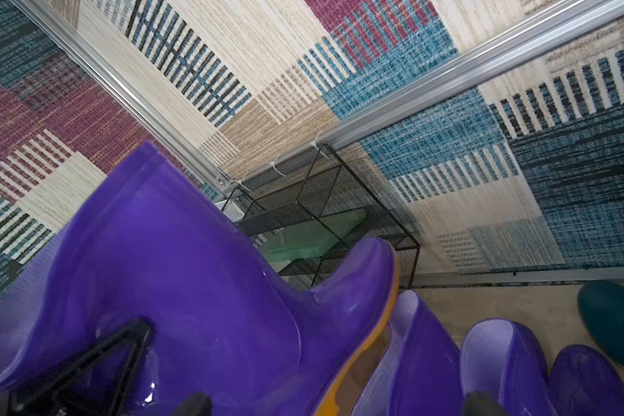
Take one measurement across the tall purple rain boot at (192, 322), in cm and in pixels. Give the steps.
True size ~ 24.6 cm
Opposite edges: (34, 257), (339, 383)
Apparent size = sqrt((339 - 34)**2 + (383 - 257)**2) = 330 px
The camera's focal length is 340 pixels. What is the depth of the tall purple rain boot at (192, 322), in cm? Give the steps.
Distance = focal length * true size / apparent size = 340 * 24.6 / 330 = 25.3 cm
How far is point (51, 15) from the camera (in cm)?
66.0
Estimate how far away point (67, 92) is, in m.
0.683
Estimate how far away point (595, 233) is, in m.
0.520
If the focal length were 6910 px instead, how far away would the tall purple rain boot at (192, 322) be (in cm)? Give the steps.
Distance = focal length * true size / apparent size = 6910 * 24.6 / 330 = 515.1 cm
